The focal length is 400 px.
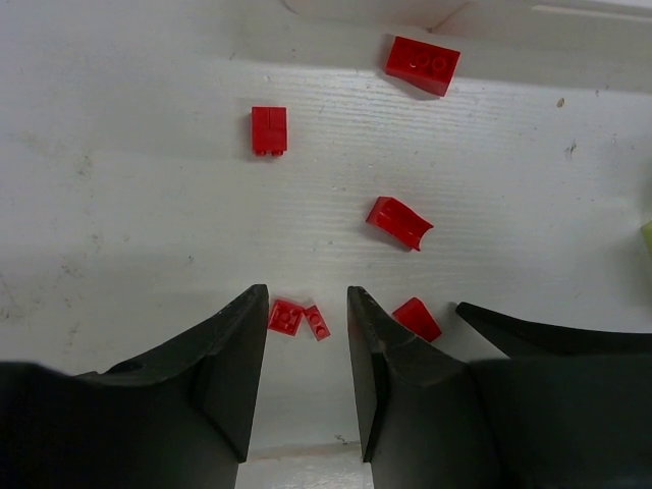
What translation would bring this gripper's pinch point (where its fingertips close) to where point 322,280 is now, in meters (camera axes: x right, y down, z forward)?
(0.003, 0.000, 0.062)

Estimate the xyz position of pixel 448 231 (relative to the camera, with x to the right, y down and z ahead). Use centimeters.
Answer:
(6.7, -1.0, 22.1)

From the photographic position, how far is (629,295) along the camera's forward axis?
0.252 meters

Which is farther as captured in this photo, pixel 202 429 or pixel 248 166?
pixel 248 166

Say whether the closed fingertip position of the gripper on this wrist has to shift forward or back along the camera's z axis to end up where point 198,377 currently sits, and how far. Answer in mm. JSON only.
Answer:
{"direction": "back", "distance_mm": 80}

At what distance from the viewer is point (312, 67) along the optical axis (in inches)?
7.59

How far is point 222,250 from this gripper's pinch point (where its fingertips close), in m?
0.070

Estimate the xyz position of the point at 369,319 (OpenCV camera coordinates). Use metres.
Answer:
(0.011, 0.018, 0.106)

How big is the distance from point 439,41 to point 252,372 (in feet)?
0.602

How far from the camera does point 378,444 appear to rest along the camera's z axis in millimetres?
76

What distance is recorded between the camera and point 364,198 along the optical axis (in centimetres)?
20.8

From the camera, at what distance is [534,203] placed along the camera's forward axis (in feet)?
0.750

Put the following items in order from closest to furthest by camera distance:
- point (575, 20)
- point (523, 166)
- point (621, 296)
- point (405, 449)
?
point (405, 449)
point (575, 20)
point (523, 166)
point (621, 296)

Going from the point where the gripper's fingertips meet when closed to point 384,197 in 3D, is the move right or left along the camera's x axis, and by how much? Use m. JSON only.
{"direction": "right", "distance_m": 0.035}

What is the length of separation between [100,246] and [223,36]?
0.114 metres

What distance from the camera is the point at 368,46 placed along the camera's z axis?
0.196 m

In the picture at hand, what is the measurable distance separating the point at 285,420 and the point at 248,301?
12.4 centimetres

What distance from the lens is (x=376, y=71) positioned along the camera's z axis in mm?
199

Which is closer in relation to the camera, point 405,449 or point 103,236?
point 405,449

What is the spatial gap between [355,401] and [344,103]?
16.2cm

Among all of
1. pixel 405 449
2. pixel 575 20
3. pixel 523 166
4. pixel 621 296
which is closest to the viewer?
pixel 405 449

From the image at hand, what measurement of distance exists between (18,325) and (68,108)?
0.104m

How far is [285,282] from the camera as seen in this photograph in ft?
0.681

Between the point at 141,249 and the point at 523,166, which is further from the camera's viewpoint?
the point at 523,166

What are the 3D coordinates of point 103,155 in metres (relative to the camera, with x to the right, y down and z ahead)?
(-0.103, -0.044, 0.181)

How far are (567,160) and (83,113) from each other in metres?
0.254

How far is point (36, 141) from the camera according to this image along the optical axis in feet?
0.574
